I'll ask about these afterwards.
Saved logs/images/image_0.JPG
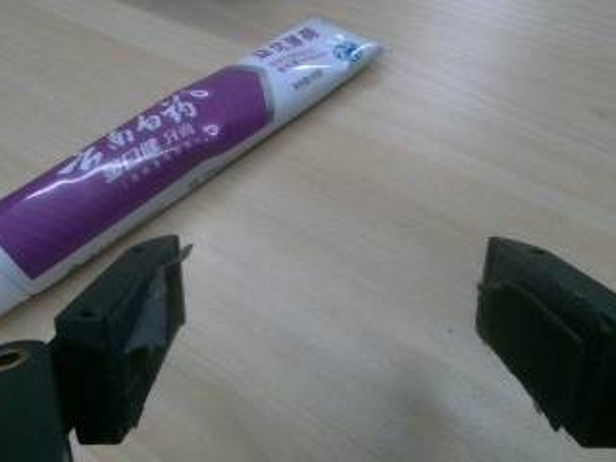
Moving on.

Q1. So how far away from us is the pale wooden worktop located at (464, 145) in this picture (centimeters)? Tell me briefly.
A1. Depth: 17.9 centimeters.

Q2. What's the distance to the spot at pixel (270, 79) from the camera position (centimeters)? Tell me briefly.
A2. Depth: 16.7 centimeters.

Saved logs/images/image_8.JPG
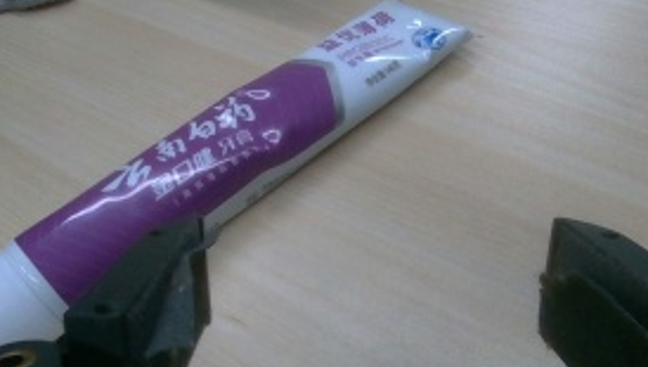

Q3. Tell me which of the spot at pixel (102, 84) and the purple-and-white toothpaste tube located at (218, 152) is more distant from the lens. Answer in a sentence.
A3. The spot at pixel (102, 84) sits farther back.

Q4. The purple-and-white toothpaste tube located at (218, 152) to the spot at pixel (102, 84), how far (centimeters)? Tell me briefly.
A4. approx 9.5 centimeters

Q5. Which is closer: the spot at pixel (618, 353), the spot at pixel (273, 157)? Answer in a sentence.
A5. That would be the spot at pixel (618, 353).

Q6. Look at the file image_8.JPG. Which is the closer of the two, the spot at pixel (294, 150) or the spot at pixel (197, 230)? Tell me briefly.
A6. Should be the spot at pixel (197, 230).

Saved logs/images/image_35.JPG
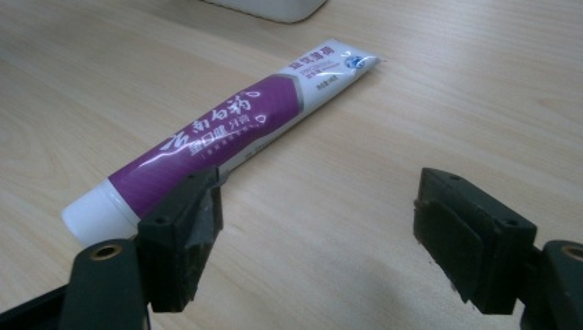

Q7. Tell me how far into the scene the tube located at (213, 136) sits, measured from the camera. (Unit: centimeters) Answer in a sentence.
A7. Its depth is about 14.9 centimeters.

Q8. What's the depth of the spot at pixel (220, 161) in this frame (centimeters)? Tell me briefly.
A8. Depth: 15.2 centimeters.

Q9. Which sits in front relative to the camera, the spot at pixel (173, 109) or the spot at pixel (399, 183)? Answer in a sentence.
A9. That would be the spot at pixel (399, 183).

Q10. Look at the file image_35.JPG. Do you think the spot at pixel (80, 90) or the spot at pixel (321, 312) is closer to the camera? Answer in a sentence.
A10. The spot at pixel (321, 312) is the nearer one.

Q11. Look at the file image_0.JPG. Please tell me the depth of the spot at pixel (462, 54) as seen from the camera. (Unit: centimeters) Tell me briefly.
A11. About 21.0 centimeters.

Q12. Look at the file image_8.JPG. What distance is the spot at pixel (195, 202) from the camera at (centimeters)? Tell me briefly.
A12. Depth: 15.2 centimeters.

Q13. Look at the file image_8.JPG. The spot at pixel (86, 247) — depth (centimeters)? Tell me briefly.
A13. 13.8 centimeters, roughly.

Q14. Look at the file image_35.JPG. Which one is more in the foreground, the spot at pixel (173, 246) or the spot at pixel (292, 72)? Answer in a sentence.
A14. The spot at pixel (173, 246) is the nearer one.

